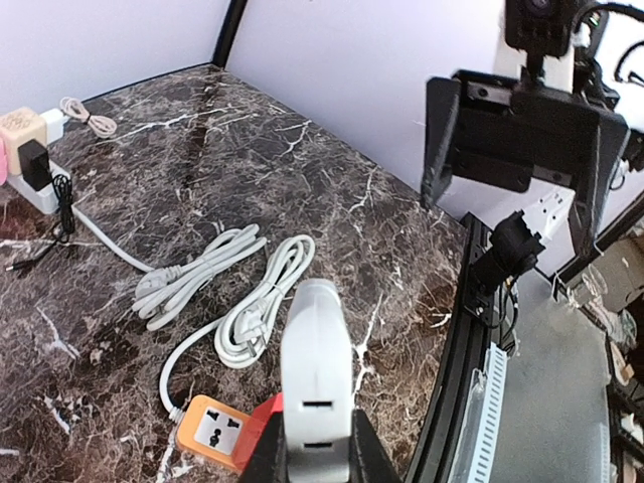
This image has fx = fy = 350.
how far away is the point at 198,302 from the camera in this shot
approx. 0.353 metres
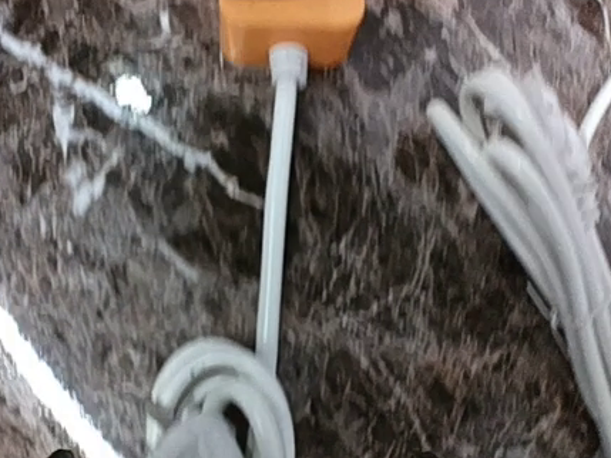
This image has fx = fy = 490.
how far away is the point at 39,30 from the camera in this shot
approx. 0.164 metres
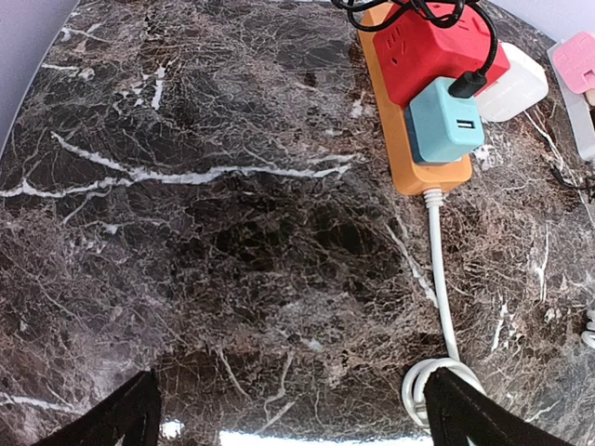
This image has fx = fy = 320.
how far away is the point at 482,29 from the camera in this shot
approx. 0.140 metres
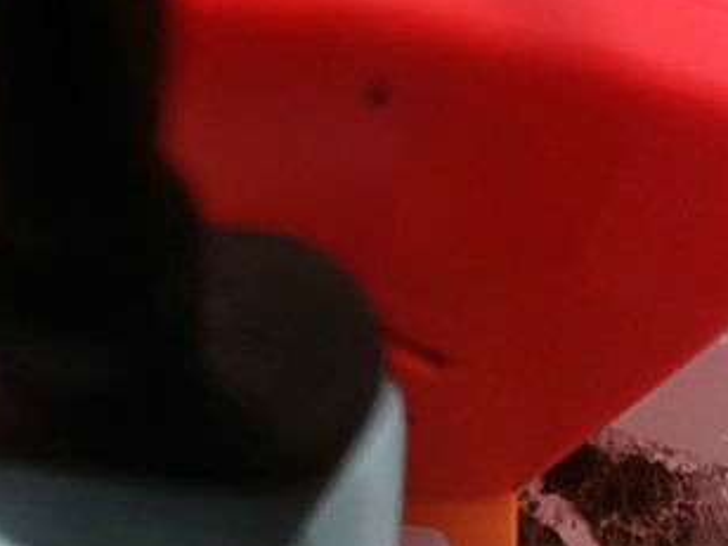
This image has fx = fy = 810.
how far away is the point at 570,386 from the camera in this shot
approx. 0.057 metres
